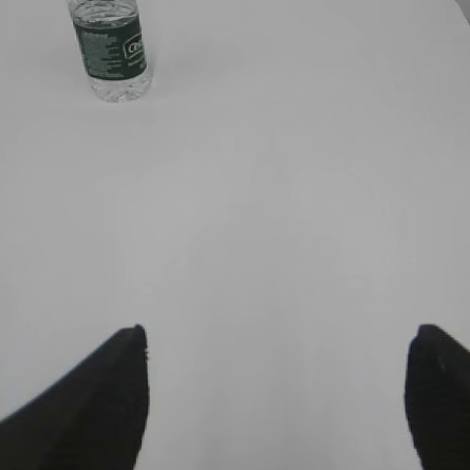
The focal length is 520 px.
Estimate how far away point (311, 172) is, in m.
0.48
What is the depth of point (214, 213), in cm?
43.6
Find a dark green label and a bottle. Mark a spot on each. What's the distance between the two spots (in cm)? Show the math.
Dark green label: pixel (113, 52), depth ≈ 48.9 cm
Bottle: pixel (106, 23), depth ≈ 47.0 cm
Gap across the image ≈ 1.9 cm
Depth gap = 48.9 − 47.0 = 1.9 cm
Distance = √(gap across the image² + depth gap²) = √(1.9² + 1.9²) = 2.7 cm
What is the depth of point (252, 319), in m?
0.37
